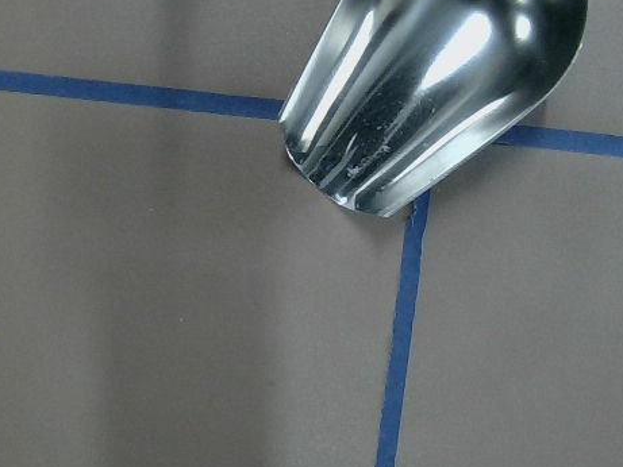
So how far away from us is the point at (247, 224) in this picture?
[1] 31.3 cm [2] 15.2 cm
1
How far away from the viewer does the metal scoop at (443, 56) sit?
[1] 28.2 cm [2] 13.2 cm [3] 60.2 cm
1
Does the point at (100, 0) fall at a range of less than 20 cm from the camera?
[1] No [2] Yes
1
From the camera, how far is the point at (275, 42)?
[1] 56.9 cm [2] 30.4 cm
2
